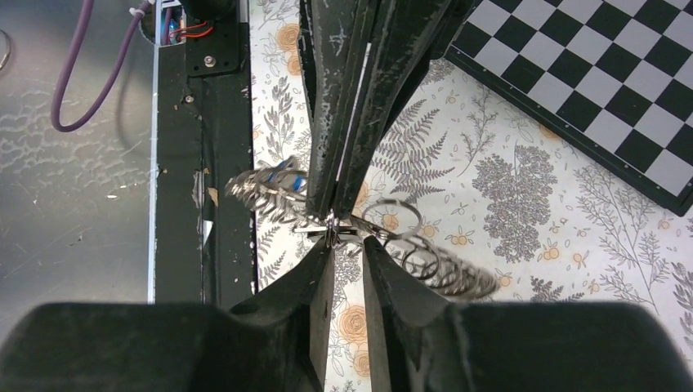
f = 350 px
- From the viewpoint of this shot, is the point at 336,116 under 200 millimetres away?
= Yes
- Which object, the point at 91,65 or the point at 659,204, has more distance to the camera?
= point at 91,65
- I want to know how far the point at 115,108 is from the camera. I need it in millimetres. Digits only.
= 457
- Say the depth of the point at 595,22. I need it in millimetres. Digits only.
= 390
